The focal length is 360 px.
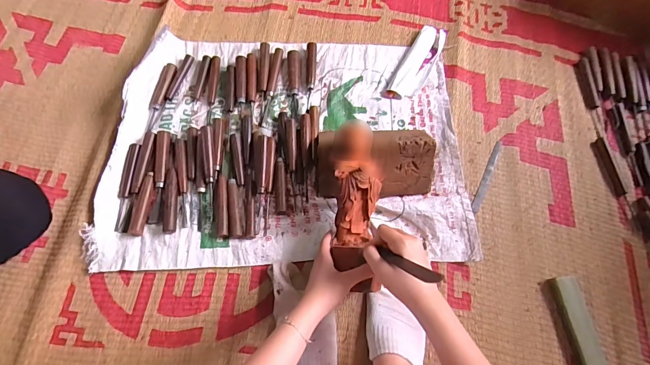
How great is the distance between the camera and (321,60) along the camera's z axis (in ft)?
2.524

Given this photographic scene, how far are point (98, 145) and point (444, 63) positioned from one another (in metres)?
0.716

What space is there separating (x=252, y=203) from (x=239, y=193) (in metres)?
0.033

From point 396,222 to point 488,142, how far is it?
25.6cm

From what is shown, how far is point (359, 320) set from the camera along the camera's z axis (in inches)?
22.92

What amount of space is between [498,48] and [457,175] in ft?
1.112

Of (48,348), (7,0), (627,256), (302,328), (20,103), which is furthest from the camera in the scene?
(7,0)

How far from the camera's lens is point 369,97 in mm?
730

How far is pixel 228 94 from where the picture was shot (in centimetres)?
72.2

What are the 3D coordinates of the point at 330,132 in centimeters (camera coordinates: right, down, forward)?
(1.0, -9.7, 70.1)

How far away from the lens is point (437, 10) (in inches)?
32.63

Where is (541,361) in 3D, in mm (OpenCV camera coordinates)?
(349, 289, 577)

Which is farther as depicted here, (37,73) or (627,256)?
(37,73)

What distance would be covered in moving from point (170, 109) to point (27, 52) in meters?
0.353

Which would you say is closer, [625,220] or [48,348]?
[48,348]

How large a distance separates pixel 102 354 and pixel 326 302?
373 millimetres

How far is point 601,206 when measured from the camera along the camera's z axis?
2.202 ft

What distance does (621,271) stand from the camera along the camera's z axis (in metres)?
0.635

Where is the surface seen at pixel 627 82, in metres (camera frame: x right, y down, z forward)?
(0.628, -0.208, 0.744)

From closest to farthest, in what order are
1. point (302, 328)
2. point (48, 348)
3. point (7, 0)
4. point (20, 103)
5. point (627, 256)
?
point (302, 328) < point (48, 348) < point (627, 256) < point (20, 103) < point (7, 0)

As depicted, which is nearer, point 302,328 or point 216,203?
point 302,328

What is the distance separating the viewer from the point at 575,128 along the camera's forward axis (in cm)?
72.7

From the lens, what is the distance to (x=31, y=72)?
74.3cm
